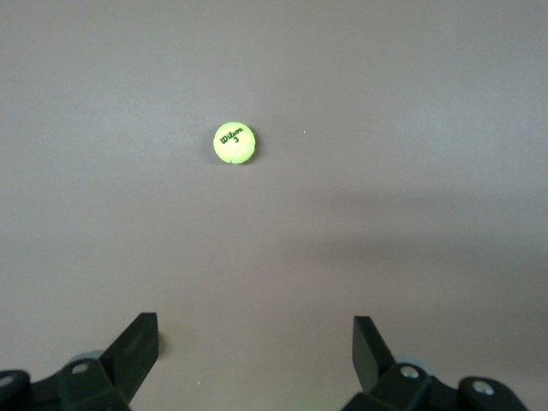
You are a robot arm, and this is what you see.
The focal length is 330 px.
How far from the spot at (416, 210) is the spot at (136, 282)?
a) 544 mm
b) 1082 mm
a
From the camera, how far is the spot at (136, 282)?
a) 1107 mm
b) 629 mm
b
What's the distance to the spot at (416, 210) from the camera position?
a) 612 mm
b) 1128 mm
a
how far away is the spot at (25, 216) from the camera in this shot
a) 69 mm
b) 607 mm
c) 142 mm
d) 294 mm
b
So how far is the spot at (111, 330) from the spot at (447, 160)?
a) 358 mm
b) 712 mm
b
